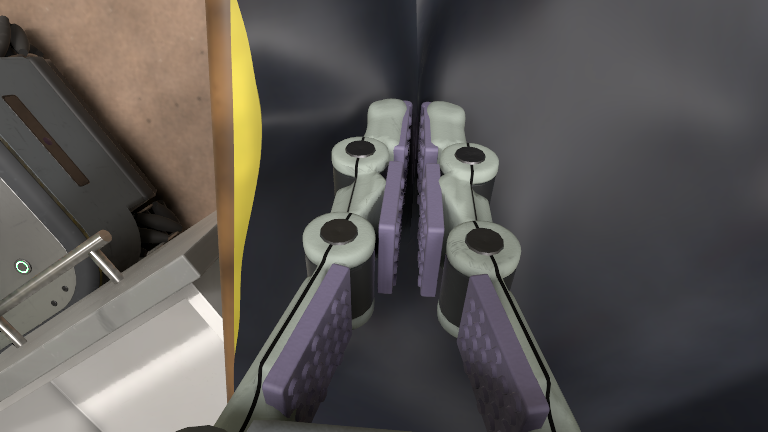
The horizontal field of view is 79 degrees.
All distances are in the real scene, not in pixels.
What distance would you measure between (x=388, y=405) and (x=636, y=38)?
0.159 m

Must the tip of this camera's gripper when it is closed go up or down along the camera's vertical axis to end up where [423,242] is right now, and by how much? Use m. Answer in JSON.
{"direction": "down", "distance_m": 0.022}

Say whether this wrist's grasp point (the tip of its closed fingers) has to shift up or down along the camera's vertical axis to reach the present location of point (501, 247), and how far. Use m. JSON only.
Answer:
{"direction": "down", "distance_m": 0.022}

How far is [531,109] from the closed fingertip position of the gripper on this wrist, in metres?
0.046

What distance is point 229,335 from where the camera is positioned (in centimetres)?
19.5

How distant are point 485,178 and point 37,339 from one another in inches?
16.71

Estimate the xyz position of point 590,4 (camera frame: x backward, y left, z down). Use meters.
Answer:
(-0.141, -0.062, -0.063)

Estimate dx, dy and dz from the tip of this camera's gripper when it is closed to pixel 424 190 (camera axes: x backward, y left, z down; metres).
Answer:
(0.022, -0.001, 0.010)

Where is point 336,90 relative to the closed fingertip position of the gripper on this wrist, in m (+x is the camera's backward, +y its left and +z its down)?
(-0.012, 0.024, -0.024)

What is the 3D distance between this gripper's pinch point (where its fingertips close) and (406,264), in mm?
46

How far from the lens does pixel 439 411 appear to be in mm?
193

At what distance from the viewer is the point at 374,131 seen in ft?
0.427

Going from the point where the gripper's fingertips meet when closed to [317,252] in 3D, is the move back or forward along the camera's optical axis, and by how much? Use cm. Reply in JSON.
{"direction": "back", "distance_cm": 4.7}

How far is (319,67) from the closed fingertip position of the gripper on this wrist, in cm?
4.4

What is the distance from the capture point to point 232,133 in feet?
0.541

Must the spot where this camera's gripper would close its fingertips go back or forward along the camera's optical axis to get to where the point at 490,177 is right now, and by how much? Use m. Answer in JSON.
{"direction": "back", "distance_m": 0.022}

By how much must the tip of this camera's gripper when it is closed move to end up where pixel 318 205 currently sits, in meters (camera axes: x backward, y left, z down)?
(-0.029, 0.032, 0.012)

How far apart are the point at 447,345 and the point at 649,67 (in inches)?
4.69

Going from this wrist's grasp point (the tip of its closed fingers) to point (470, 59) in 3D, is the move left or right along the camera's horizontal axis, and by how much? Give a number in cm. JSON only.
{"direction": "right", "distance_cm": 1.9}

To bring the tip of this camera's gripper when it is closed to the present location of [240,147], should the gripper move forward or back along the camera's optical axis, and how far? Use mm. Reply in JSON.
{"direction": "forward", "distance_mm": 24}
